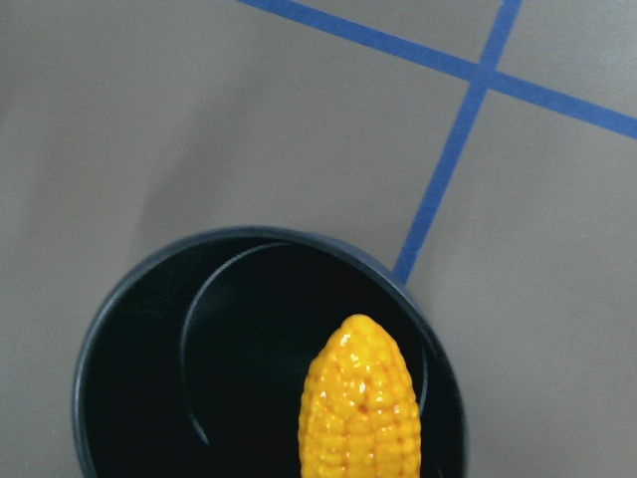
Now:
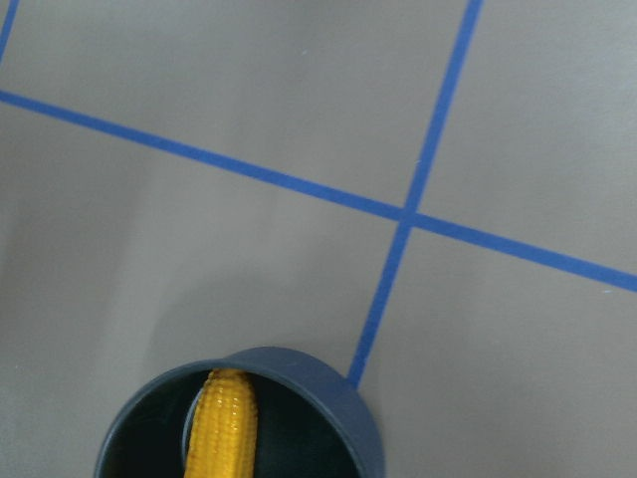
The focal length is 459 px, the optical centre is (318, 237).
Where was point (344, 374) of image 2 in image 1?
[391, 269]
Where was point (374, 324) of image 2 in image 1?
[430, 209]
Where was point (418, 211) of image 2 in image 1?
[497, 69]
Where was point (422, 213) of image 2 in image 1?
[502, 71]
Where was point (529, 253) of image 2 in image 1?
[632, 127]
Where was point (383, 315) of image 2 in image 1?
[442, 199]
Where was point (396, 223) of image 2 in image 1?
[468, 83]
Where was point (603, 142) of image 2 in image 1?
out of view
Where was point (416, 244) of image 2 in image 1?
[491, 111]
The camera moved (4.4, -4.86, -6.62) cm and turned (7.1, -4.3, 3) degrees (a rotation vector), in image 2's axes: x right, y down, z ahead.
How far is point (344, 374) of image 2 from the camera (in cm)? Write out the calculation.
In image 1: (391, 269)
Lens distortion: small
With the camera's turn undone = (391, 269) rotated by (-7.1, 4.3, -3) degrees = (431, 323)
Disparity in x = 431 - 344 = 87 px
Pixels from centre = 431 - 318 = 113 px
Depth = (focal length * move right - pixels from centre * move ahead) / disparity = (459 * 4.4 - 113 * (-6.62)) / 87 = (2019.6 - (-748.06)) / 87 = 2767.66 / 87 = 31.8 cm
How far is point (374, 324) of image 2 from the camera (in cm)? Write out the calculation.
In image 1: (430, 209)
Lens distortion: small
With the camera's turn undone = (430, 209) rotated by (-7.1, 4.3, -3) degrees = (467, 259)
Disparity in x = 467 - 374 = 93 px
Pixels from centre = 467 - 318 = 149 px
Depth = (focal length * move right - pixels from centre * move ahead) / disparity = (459 * 4.4 - 149 * (-6.62)) / 93 = (2019.6 - (-986.38)) / 93 = 3005.98 / 93 = 32.3 cm
